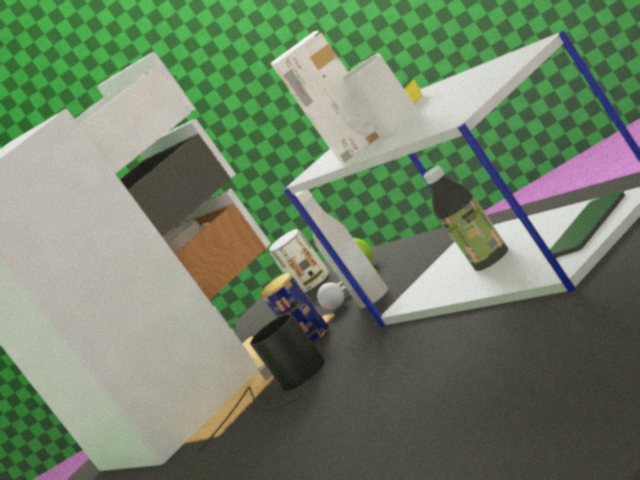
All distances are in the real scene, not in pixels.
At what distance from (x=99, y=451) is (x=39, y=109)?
326.5cm

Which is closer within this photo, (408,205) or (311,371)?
(311,371)

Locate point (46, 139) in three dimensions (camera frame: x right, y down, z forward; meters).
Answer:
(-0.464, -0.170, 2.518)

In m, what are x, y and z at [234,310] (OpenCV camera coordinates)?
(-0.341, 0.281, 5.931)

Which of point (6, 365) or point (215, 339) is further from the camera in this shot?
point (6, 365)

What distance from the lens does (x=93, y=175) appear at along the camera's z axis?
2555 millimetres

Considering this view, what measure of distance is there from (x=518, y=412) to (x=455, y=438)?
9.6 centimetres

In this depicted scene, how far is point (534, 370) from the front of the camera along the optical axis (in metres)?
1.898

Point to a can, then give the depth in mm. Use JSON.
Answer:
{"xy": [295, 304], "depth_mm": 2576}

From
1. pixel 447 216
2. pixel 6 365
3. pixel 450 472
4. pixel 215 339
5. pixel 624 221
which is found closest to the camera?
pixel 450 472

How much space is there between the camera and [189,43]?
5574 millimetres

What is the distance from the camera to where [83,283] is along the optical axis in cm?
251.0

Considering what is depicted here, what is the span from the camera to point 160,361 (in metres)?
2.564

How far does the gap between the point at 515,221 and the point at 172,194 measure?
623mm

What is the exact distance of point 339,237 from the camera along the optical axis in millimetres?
2573

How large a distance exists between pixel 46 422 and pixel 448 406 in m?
4.495

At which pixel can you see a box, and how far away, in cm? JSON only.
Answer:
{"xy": [323, 94], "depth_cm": 225.3}

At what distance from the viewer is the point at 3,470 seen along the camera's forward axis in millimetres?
6347

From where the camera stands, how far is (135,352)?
254.1 cm
